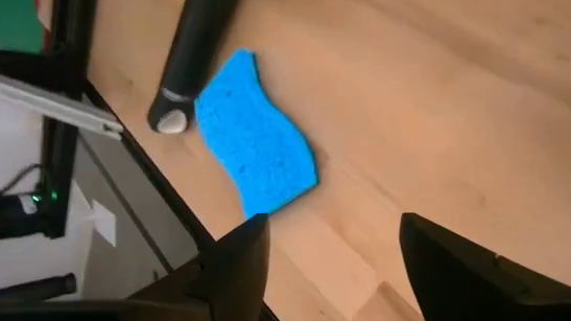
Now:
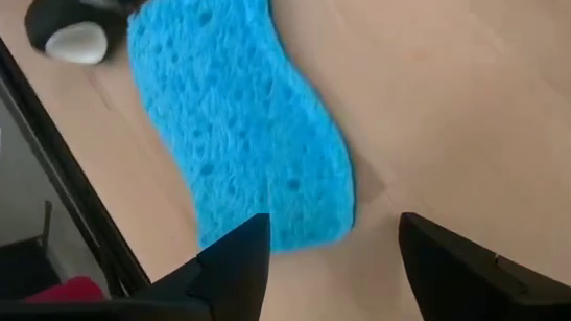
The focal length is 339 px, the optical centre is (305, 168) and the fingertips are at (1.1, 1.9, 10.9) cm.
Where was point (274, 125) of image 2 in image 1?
[267, 137]
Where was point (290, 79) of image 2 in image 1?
[271, 113]
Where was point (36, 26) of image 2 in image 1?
[153, 118]
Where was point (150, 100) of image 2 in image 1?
[209, 141]
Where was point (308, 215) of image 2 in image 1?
[290, 177]
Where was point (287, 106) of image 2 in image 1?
[272, 125]
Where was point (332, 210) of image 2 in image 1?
[303, 173]
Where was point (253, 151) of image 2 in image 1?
[260, 153]
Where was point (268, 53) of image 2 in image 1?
[259, 103]
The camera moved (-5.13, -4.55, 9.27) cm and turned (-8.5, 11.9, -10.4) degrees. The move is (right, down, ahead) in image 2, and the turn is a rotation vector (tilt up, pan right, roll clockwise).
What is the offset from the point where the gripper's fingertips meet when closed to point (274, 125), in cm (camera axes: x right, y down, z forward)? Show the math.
Match in image 1: (267, 137)
Lens distortion: small
Corrected for the turn = (267, 137) rotated by (8.5, -11.9, 10.4) degrees = (203, 69)
Shift in x = 203 - 274 = -71 px
Pixels from centre = 203 - 305 = -102 px
Depth = (focal length * move right - pixels from centre * move ahead) / shift = (339 * (-5.13) - (-102) * 9.27) / (-71) = (-1739.07 - (-945.54)) / (-71) = -793.53 / (-71) = 11.2 cm
Right of the camera = (x - centre x) * depth / focal length = (274 - 305) * 11.2 / 339 = -1.0 cm
Down from the camera = (y - centre y) * depth / focal length = (125 - 168) * 11.2 / 339 = -1.4 cm
From the fingertips = (right, down, depth) - fingertips = (-1.0, -1.4, 11.2) - (1.1, 1.9, 10.9) = (-2.1, -3.3, 0.3) cm
Would the fingertips close on that exact spot? no
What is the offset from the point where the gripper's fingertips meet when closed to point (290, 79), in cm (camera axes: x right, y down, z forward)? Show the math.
Match in image 1: (271, 113)
Lens distortion: small
Corrected for the turn = (271, 113) rotated by (8.5, -11.9, 10.4) degrees = (211, 44)
Shift in x = 211 - 290 = -79 px
Pixels from centre = 211 - 305 = -94 px
Depth = (focal length * move right - pixels from centre * move ahead) / shift = (339 * (-5.13) - (-94) * 9.27) / (-79) = (-1739.07 - (-871.38)) / (-79) = -867.69 / (-79) = 11.0 cm
Right of the camera = (x - centre x) * depth / focal length = (290 - 305) * 11.0 / 339 = -0.5 cm
Down from the camera = (y - centre y) * depth / focal length = (79 - 168) * 11.0 / 339 = -2.9 cm
From the fingertips = (right, down, depth) - fingertips = (-0.5, -2.9, 11.0) - (1.1, 1.9, 10.9) = (-1.6, -4.8, 0.1) cm
Would the fingertips close on that exact spot? no
